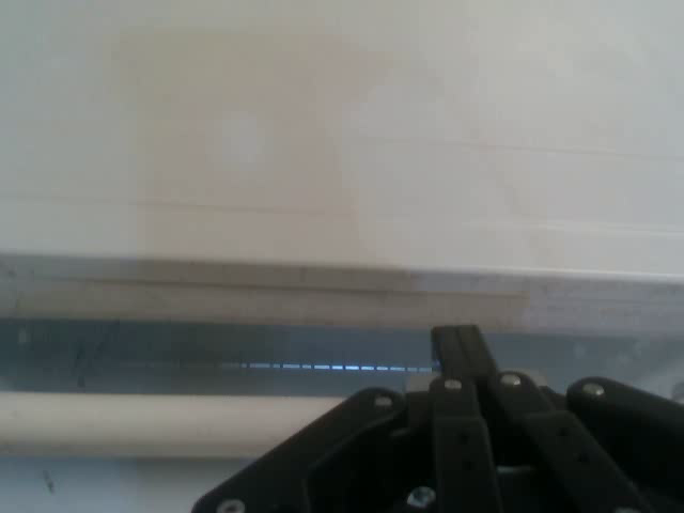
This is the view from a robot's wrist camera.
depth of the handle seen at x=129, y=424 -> Around 19.8 centimeters.
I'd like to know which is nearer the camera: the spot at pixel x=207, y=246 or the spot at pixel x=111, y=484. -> Going with the spot at pixel x=207, y=246.
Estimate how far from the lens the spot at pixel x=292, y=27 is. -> Its depth is about 26.4 centimeters.
